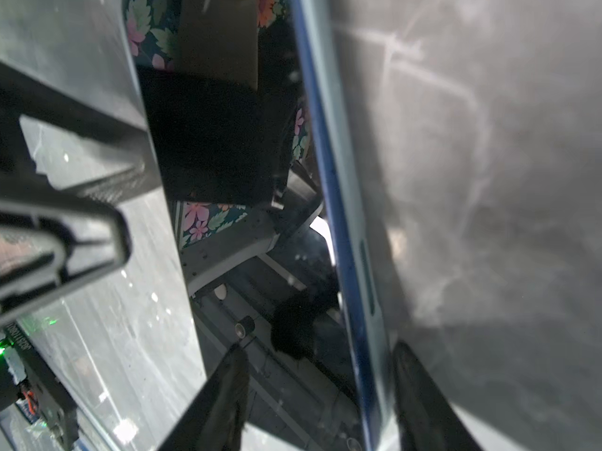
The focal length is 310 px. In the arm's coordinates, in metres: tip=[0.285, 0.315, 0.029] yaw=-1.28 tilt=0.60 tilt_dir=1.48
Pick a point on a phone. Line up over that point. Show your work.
Phone: at (311, 276)
Going straight down, the gripper lands at: (330, 332)
Gap right in the picture ≈ -0.008 m
Gap up in the picture ≈ 0.016 m
Picture right, in the arm's axes = (cos(yaw), sin(yaw)) = (cos(-1.28), sin(-1.28)) = (0.287, -0.958)
Picture up, in the arm's axes = (-sin(yaw), cos(yaw)) = (0.958, 0.287)
Move = gap right × picture right + gap up × picture up = -0.008 × (0.287, -0.958) + 0.016 × (0.958, 0.287) = (0.013, 0.012) m
Goal = tip + move = (0.285, 0.315) + (0.013, 0.012) = (0.298, 0.327) m
Length of the move = √(0.013² + 0.012²) = 0.018 m
Lined up before the move (within 0.02 m)? 0.018 < 0.02, so yes
